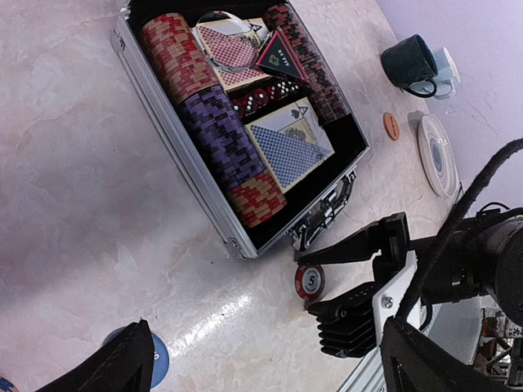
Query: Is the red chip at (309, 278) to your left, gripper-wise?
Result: no
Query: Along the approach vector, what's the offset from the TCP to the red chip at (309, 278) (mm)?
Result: 145 millimetres
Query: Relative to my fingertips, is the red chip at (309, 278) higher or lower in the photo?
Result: higher
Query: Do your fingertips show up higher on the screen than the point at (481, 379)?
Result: yes
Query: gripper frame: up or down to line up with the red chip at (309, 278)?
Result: down
